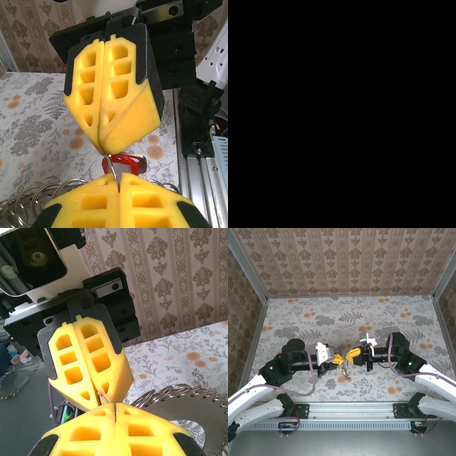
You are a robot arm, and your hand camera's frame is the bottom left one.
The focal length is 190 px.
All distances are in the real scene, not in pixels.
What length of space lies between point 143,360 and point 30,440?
0.389m

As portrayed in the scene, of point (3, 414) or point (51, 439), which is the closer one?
point (51, 439)

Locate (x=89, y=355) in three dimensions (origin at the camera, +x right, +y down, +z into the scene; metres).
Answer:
(-0.015, 0.009, 0.116)

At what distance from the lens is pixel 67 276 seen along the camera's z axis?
143 mm

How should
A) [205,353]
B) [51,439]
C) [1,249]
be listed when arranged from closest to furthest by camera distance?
[51,439] < [1,249] < [205,353]

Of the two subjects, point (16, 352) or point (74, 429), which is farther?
point (16, 352)

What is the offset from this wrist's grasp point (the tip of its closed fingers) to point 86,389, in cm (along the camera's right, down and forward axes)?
(-1.7, -0.8, 1.5)

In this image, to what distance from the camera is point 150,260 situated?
2.034 ft

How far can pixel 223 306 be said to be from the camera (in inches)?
28.07

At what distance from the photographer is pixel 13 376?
29.25 inches

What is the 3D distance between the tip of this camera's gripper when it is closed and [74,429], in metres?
0.030

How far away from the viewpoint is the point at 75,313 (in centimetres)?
12.9

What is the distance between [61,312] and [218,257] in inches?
26.72

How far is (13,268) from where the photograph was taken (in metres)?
0.099

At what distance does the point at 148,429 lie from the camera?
0.071 metres

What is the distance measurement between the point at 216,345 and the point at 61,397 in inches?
19.72

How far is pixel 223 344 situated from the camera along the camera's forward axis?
0.559 metres

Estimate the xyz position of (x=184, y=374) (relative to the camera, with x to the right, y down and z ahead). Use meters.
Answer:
(0.191, 0.089, 0.506)

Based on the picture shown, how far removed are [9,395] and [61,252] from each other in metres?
0.673

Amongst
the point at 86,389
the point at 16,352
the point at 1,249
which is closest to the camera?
the point at 1,249

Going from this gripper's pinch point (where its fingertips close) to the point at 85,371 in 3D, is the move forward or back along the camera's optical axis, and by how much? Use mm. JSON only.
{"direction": "forward", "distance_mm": 19}

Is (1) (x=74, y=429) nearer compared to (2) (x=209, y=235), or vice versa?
(1) (x=74, y=429)

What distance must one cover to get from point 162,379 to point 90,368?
1.437 ft

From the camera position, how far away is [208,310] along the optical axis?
0.719 m

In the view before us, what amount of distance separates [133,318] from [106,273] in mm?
47

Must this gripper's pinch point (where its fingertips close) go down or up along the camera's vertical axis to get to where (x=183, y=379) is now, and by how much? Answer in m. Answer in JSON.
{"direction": "down", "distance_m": 0.064}

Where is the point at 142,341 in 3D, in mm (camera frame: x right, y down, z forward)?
(120, -1, 780)
